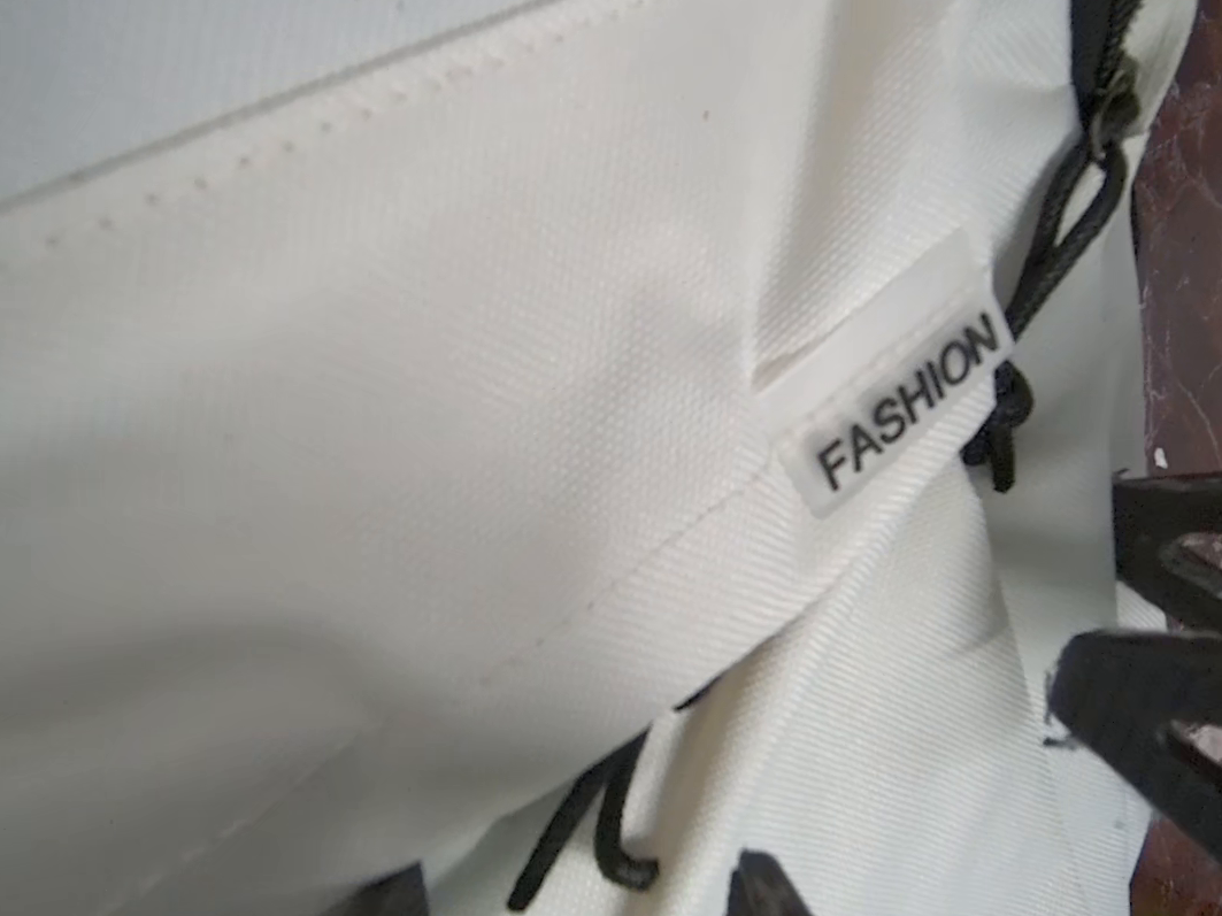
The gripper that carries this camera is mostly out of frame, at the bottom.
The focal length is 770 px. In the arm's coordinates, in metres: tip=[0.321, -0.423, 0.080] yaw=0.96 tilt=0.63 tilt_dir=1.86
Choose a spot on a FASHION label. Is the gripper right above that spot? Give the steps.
FASHION label: at (902, 391)
Where the gripper would land: (547, 856)
Offset right in the image ≈ 0.050 m
Offset up in the image ≈ 0.059 m
Image right, in the arm's axes = (cos(yaw), sin(yaw)) = (cos(0.96), sin(0.96)) = (0.574, 0.819)
Image up, in the arm's axes = (-sin(yaw), cos(yaw)) = (-0.819, 0.574)
Move = offset right · image right + offset up · image up = 0.050 · (0.574, 0.819) + 0.059 · (-0.819, 0.574) = (-0.020, 0.075) m
Target = tip + move = (0.321, -0.423) + (-0.020, 0.075) = (0.301, -0.348) m
Length of the move = √((-0.020)² + 0.075²) = 0.078 m
Lined up (within 0.02 m)? 0.078 ≥ 0.02, so no
